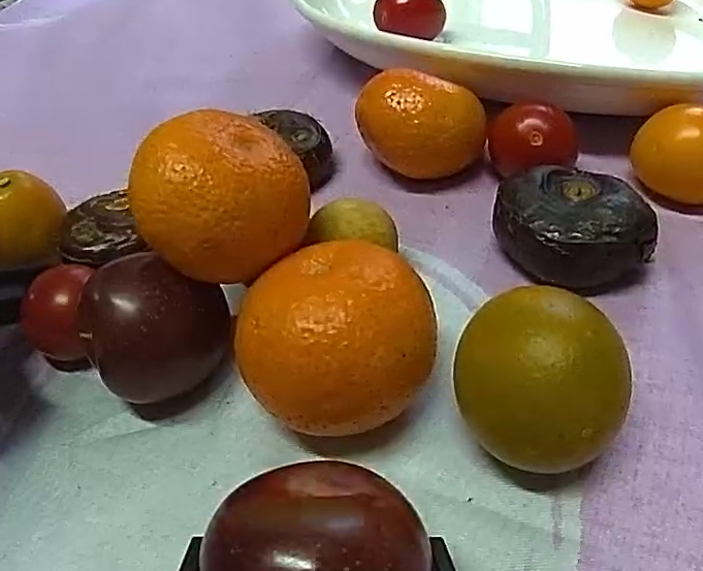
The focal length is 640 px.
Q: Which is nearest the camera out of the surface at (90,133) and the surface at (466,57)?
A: the surface at (466,57)
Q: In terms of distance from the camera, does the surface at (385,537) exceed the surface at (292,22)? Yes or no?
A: No
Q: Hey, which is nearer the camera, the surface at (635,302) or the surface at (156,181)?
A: The surface at (156,181) is closest.
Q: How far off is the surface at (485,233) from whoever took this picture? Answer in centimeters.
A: Depth: 19.3 cm.
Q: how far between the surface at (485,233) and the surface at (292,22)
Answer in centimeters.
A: Straight line: 21.1 cm.
